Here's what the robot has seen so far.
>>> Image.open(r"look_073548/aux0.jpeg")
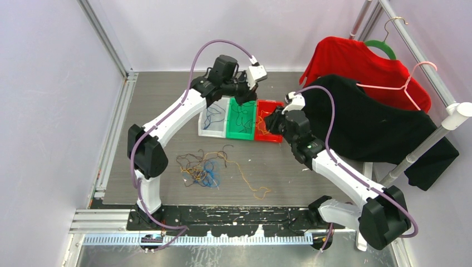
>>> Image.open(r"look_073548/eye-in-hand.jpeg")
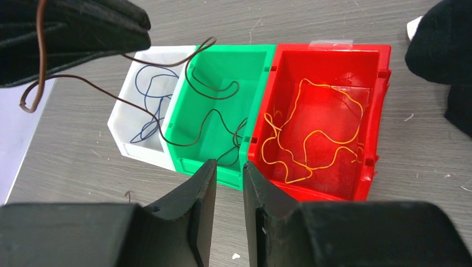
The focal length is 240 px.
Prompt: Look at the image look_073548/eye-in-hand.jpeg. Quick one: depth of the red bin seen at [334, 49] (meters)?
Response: 0.260

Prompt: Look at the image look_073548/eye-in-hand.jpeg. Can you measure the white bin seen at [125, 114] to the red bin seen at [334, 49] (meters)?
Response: 0.317

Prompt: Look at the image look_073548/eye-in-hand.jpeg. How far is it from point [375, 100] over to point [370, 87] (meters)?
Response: 0.083

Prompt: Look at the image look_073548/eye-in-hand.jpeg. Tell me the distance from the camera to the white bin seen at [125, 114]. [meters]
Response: 0.389

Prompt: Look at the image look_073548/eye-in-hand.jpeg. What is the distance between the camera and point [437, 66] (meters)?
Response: 0.118

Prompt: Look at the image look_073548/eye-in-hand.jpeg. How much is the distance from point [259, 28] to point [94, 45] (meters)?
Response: 0.342

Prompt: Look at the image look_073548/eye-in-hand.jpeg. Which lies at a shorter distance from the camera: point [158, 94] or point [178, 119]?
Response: point [178, 119]

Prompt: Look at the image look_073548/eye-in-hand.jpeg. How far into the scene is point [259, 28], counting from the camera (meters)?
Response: 0.410

